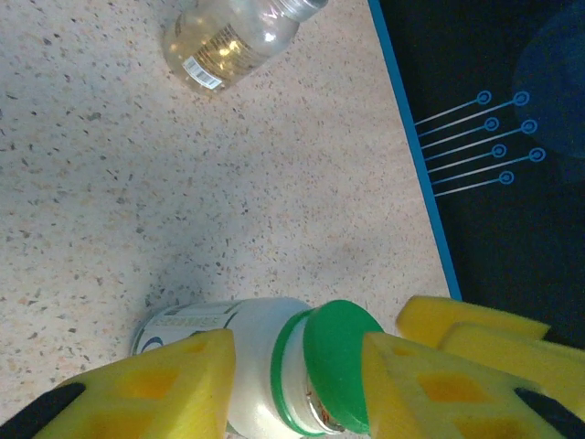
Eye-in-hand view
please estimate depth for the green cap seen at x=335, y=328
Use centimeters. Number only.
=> 11.1
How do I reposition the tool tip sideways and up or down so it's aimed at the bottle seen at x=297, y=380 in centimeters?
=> right 0.0, down 1.8
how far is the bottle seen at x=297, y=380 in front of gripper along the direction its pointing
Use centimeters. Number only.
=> 0.5
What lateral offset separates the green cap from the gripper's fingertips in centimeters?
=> right 1.2
